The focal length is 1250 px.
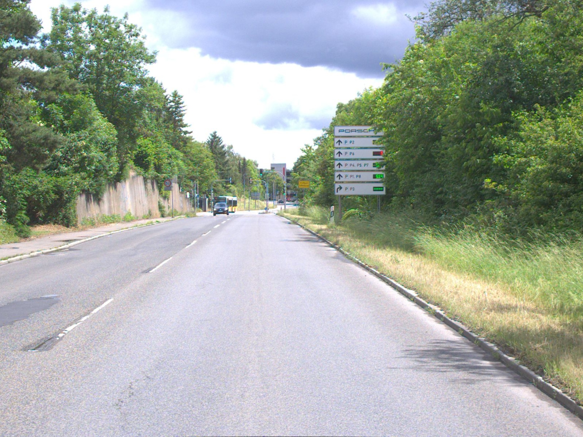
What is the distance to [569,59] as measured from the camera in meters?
34.6

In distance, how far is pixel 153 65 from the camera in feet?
248

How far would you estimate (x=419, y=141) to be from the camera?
43934 millimetres

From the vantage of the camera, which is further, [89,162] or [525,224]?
[89,162]

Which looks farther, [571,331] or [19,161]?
[19,161]

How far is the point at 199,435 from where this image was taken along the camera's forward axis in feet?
26.6

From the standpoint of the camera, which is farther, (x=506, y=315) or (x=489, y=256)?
(x=489, y=256)

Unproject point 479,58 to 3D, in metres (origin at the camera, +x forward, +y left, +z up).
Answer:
(36.52, -5.49, 4.65)

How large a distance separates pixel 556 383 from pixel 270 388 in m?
2.25

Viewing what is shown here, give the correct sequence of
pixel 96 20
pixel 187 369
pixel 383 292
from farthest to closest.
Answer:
1. pixel 96 20
2. pixel 383 292
3. pixel 187 369

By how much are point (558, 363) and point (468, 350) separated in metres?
2.30

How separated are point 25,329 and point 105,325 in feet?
2.99

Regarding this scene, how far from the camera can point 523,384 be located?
10402mm

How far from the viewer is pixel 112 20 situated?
74274 millimetres

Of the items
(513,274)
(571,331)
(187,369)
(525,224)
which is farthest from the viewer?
(525,224)

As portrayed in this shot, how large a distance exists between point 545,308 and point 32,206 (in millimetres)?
32649

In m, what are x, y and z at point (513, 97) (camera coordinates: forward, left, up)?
(32.63, -5.80, 3.14)

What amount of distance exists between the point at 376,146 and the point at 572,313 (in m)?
46.0

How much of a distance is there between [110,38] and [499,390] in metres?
64.8

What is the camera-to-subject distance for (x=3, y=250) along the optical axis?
36.1m

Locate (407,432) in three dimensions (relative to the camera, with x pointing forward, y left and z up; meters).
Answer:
(8.24, -0.76, -1.40)

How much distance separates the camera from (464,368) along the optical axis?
11.2 m

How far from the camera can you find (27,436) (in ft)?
26.2
